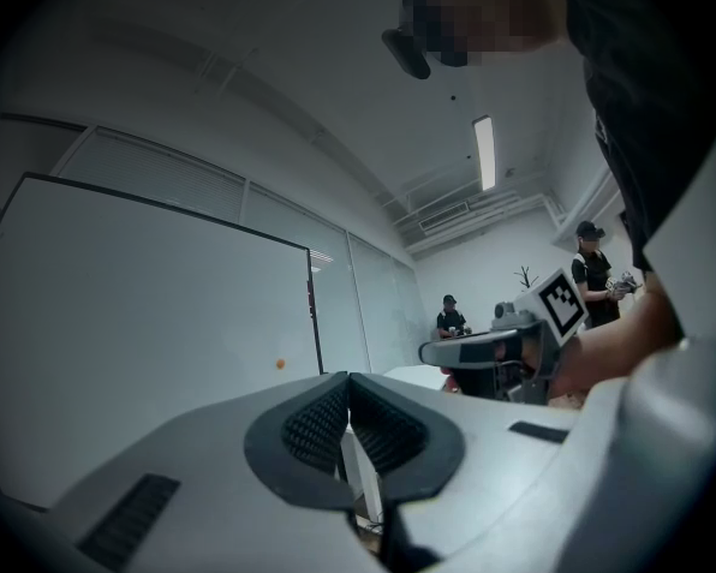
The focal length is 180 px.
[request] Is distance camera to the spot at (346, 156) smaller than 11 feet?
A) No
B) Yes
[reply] B
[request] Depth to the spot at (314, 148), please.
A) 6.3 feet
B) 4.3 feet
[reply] A
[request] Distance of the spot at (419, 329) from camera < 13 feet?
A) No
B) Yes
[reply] B
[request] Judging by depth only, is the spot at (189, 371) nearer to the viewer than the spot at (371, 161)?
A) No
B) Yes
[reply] B
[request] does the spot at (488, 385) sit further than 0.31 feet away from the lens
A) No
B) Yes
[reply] B
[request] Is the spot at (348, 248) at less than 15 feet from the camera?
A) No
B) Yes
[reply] B
